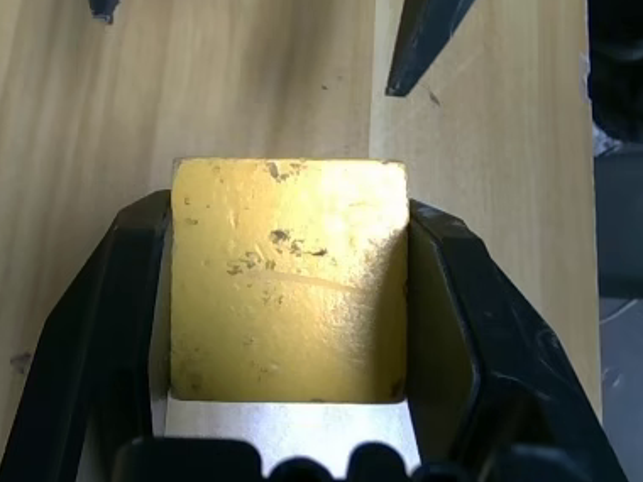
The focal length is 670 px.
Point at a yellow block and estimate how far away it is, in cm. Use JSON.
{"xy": [286, 244], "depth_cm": 10.7}
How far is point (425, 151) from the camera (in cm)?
25.3
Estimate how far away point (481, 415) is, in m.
0.079
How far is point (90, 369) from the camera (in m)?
0.078
